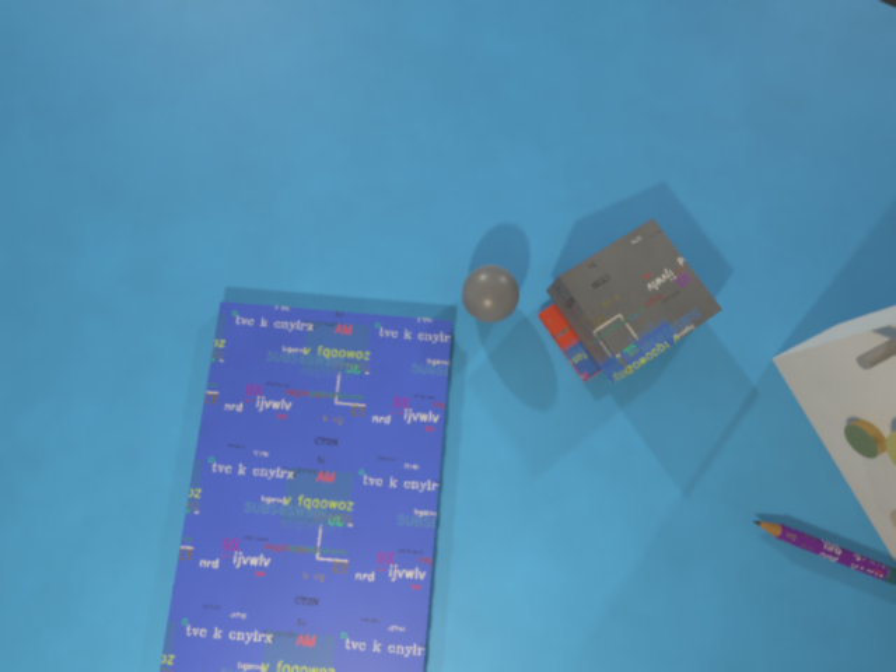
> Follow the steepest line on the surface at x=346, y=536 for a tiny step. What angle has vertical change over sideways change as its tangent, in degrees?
0°
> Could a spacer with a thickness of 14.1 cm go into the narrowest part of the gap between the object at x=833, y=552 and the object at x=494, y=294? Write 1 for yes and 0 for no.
1
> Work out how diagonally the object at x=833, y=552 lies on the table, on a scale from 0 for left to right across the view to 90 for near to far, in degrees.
21°
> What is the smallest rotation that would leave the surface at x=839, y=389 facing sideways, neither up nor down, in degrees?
0°
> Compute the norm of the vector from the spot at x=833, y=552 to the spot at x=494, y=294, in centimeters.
27.7 cm
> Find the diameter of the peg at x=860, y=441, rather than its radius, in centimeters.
2.3 cm
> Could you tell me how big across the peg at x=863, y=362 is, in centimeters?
0.8 cm
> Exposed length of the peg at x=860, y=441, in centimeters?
0.7 cm
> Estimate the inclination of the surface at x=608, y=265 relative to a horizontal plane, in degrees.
8°
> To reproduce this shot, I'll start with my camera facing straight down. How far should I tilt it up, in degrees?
12°
